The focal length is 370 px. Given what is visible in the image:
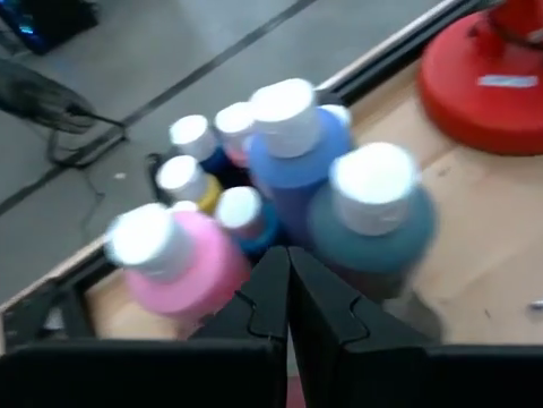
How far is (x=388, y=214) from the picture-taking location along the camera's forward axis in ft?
0.39

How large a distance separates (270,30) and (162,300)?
67.90 inches

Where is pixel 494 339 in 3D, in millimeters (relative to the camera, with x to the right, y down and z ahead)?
(136, 83, 229)

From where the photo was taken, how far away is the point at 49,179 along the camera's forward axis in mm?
1608

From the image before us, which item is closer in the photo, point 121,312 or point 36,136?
point 121,312

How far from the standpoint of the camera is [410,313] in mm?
245

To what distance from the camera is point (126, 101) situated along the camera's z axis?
171.4 cm

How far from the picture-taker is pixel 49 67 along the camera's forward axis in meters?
2.01

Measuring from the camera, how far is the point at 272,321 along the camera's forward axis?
0.07 metres

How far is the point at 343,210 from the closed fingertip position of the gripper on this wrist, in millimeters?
30

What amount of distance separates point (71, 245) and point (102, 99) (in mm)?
772

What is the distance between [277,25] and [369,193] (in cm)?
175.3

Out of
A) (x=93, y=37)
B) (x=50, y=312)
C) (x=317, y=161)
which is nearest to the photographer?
(x=317, y=161)

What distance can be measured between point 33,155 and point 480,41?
1.94 meters

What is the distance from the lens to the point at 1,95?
4.434ft

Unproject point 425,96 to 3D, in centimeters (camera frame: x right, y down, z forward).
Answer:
(12.4, -8.7, 30.3)

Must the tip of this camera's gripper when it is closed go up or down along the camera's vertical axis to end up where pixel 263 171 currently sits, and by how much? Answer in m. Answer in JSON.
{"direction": "up", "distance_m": 0.034}

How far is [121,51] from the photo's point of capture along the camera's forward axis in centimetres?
189.8

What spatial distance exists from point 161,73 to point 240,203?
1744 mm

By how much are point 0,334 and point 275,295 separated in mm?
331

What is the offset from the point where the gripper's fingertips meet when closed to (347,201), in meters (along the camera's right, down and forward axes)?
(0.020, -0.021, 0.007)

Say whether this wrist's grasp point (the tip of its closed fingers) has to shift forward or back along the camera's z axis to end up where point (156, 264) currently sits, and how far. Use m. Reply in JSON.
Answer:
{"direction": "forward", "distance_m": 0.029}

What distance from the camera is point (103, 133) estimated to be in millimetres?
1646

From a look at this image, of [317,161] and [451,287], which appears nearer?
[317,161]

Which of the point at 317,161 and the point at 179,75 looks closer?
the point at 317,161

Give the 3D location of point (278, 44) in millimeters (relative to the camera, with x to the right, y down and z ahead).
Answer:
(30, -696, 1612)

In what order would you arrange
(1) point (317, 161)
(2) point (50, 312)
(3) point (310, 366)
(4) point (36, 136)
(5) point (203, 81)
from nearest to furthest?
(3) point (310, 366) → (1) point (317, 161) → (2) point (50, 312) → (5) point (203, 81) → (4) point (36, 136)
